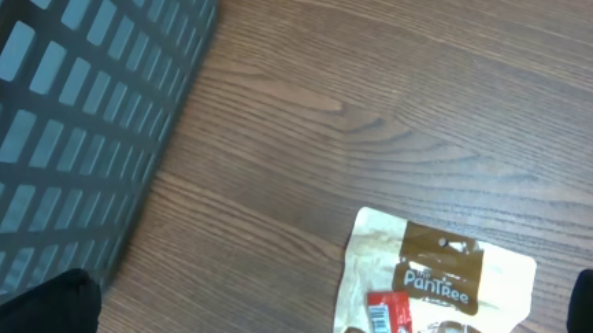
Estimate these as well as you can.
Query: I'd like the distance from the camera to the spot at pixel 91,50.
Result: It's 24.8 centimetres away.
Query: Relative to the camera, is the spot at pixel 193,84 nearer than the spot at pixel 122,188? (yes/no)
Result: no
Query: The spot at pixel 258,215 is how far from the spot at pixel 193,84?
Result: About 14.4 centimetres, straight-line.
